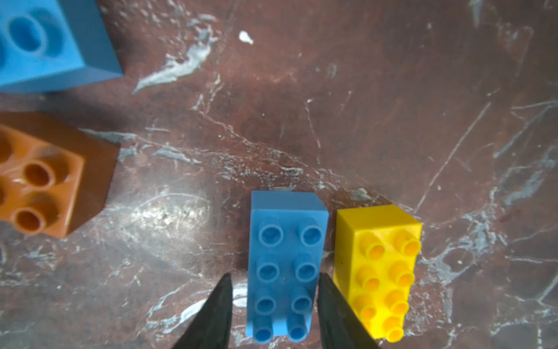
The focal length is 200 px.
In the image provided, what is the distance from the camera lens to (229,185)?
93 millimetres

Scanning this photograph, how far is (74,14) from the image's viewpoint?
0.06 m

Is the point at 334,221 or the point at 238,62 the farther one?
the point at 334,221

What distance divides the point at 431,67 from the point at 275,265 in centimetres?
10.6

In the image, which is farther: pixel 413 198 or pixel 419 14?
pixel 413 198

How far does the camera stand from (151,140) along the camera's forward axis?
0.275 feet

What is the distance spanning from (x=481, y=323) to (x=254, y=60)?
0.22 meters

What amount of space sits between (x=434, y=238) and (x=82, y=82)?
18.4 cm

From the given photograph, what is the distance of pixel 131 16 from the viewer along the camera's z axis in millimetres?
71

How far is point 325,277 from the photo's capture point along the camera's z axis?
89 millimetres

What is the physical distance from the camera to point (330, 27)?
0.08 meters

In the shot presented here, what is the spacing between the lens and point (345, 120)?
0.09m

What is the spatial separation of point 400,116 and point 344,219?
5.3 centimetres

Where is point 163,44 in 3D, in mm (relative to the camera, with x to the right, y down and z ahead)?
(-43, -45, 75)

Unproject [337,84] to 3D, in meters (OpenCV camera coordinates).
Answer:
(0.028, -0.036, 0.086)

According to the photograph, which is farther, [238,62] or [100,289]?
[100,289]

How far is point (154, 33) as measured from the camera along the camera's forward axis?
0.242 ft
